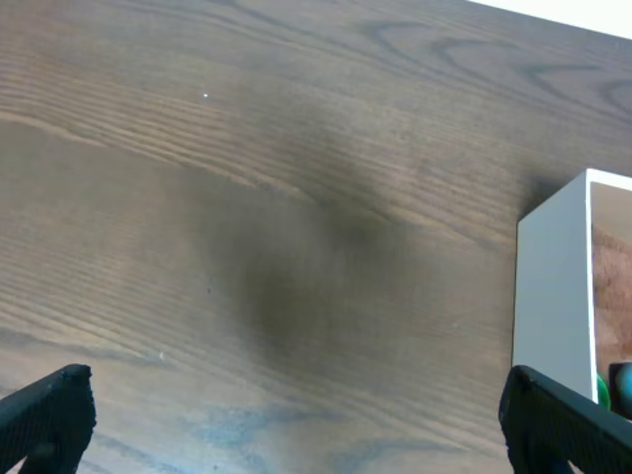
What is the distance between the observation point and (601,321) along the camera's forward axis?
1.096ft

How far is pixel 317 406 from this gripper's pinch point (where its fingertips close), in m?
0.273

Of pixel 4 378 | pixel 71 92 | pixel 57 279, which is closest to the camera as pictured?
pixel 4 378

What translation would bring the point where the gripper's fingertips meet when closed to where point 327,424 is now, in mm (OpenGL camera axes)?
(15, -117, -248)

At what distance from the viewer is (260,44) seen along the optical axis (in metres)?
0.494

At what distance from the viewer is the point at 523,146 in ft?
1.561

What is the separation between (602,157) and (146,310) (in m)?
0.497

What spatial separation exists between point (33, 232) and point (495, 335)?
1.404 ft

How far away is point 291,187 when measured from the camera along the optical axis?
423 mm

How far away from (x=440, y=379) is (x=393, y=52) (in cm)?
36.9

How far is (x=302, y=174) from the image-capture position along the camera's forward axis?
431 mm

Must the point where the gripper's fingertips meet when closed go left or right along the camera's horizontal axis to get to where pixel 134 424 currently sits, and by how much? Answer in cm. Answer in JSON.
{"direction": "left", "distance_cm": 13.5}

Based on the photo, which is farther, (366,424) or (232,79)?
(232,79)

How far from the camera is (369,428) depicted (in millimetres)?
345

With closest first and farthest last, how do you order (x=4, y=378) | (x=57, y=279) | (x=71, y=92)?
(x=4, y=378) < (x=57, y=279) < (x=71, y=92)

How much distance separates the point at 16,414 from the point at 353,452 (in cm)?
31.3

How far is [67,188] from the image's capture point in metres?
0.395

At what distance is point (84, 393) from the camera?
0.090m

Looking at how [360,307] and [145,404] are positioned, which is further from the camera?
[360,307]

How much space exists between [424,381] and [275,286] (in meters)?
0.150

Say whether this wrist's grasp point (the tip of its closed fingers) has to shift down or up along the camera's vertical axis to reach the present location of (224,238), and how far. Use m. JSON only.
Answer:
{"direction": "up", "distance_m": 0.032}

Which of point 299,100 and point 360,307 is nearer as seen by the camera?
point 360,307

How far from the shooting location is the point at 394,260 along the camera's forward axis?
406 millimetres

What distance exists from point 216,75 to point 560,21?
44.0cm

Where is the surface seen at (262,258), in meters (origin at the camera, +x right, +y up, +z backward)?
(-0.050, -0.020, -0.391)

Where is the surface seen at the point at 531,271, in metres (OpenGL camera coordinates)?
(0.188, -0.031, -0.385)

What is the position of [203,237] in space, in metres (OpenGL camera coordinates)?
(-0.105, -0.001, -0.392)
